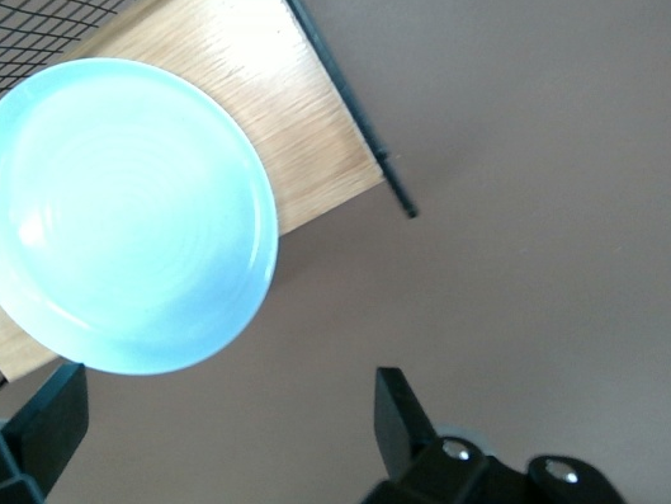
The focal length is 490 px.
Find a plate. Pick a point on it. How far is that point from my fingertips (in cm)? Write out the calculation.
Where the fingertips would meet: at (236, 380), depth ≈ 16.4 cm
Plate: at (119, 208), depth ≈ 29.2 cm
Forward = object depth - fingertip depth = 29.2 - 16.4 = 12.8 cm
Right of the fingertips ≈ -7.8 cm
Down from the fingertips ≈ -5.5 cm
Straight-line distance = sqrt(forward^2 + right^2 + down^2) = sqrt(12.8^2 + (-7.8)^2 + (-5.5)^2) = 16.0 cm
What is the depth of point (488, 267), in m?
0.437
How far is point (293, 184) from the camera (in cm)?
27.5
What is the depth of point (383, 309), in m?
0.460
